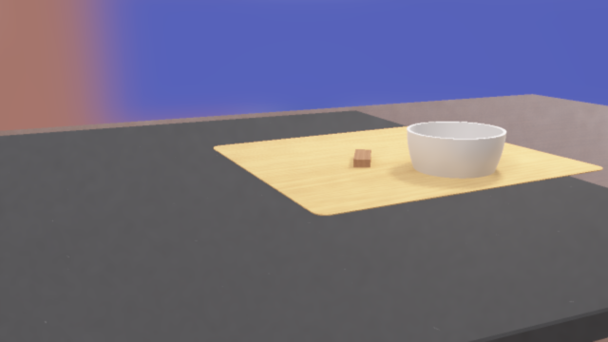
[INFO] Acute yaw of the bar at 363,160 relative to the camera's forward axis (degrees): 7
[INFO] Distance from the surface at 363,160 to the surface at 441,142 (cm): 13.4
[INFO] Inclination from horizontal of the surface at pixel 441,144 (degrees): 86
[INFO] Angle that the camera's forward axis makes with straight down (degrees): 75
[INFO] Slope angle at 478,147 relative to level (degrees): 85
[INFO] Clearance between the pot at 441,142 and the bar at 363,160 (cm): 6.1
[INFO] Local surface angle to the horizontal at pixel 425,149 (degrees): 82
